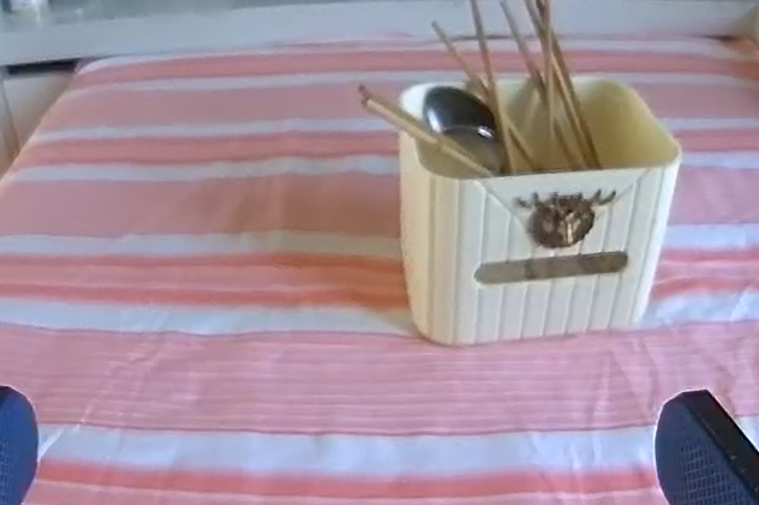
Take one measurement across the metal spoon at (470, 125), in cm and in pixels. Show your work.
Actual size ≈ 6.5 cm
Edges: (426, 94), (505, 149)
Size in the image = √((505 - 426)² + (149 - 94)²) = 96 px
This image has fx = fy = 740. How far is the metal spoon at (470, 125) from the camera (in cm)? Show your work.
Distance from the camera = focal length × actual size / size in the image = 740 × 6.5 / 96 = 50.1 cm
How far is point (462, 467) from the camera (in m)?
0.381
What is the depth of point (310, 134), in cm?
70.2
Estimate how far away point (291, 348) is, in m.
0.466
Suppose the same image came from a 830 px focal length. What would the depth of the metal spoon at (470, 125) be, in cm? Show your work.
Distance from the camera = focal length × actual size / size in the image = 830 × 6.5 / 96 = 56.2 cm
